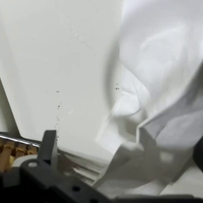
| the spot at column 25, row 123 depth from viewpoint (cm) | 26.6 |
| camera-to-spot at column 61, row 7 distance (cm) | 19.0 |
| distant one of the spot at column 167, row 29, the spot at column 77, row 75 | spot at column 77, row 75 |
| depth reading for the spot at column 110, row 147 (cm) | 25.5 |
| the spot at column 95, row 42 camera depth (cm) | 19.9 |
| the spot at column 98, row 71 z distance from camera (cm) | 21.2 |
